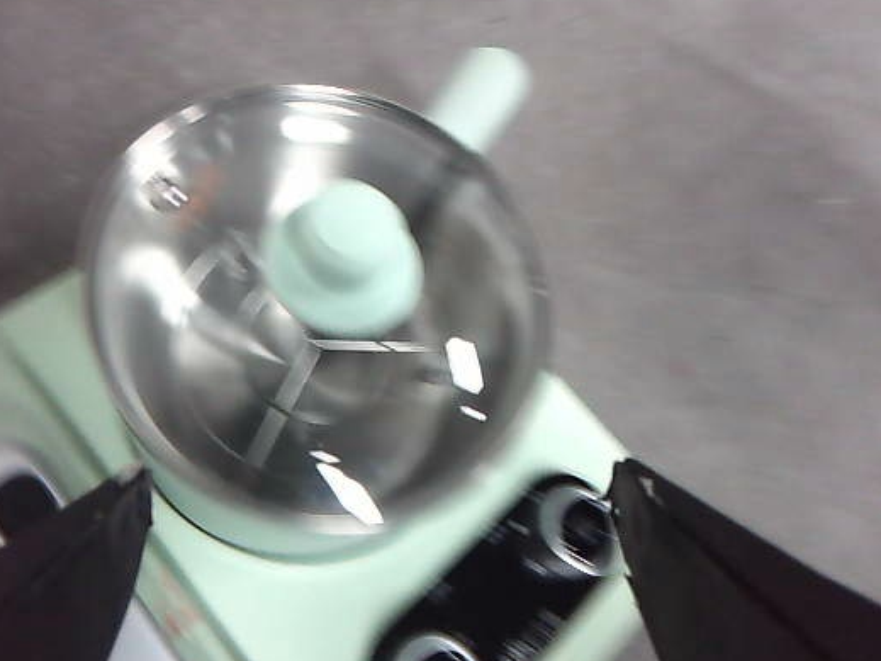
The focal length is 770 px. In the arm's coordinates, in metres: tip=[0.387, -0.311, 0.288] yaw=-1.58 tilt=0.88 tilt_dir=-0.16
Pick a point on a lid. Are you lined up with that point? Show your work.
Lid: at (321, 303)
Spot straight below the gripper: (298, 629)
Error right in the picture ≈ -0.005 m, after correcting for the viewing angle (in raw pixels, the point is right of the landing spot)
Error up in the picture ≈ 0.078 m
Picture right, in the arm's axes = (cos(yaw), sin(yaw)) = (cos(-1.58), sin(-1.58)) = (-0.009, -1.000)
Picture up, in the arm's axes = (-sin(yaw), cos(yaw)) = (1.000, -0.009)
Move = error right * picture right + error up * picture up = -0.005 * (-0.009, -1.000) + 0.078 * (1.000, -0.009) = (0.078, 0.004) m
Goal = tip + move = (0.387, -0.311) + (0.078, 0.004) = (0.465, -0.307) m
Distance to move = sqrt(0.078^2 + 0.004^2) = 0.078 m
Lined up (within 0.02 m)? 0.078 >= 0.02, so no
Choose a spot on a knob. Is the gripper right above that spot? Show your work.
Knob: at (340, 254)
Spot straight below the gripper: (298, 629)
Error right in the picture ≈ -0.001 m
Error up in the picture ≈ 0.084 m
Picture right, in the arm's axes = (cos(yaw), sin(yaw)) = (cos(-1.58), sin(-1.58)) = (-0.009, -1.000)
Picture up, in the arm's axes = (-sin(yaw), cos(yaw)) = (1.000, -0.009)
Move = error right * picture right + error up * picture up = -0.001 * (-0.009, -1.000) + 0.084 * (1.000, -0.009) = (0.084, 0.000) m
Goal = tip + move = (0.387, -0.311) + (0.084, 0.000) = (0.471, -0.311) m
Distance to move = sqrt(0.084^2 + 0.000^2) = 0.084 m
Lined up (within 0.02 m)? 0.084 >= 0.02, so no
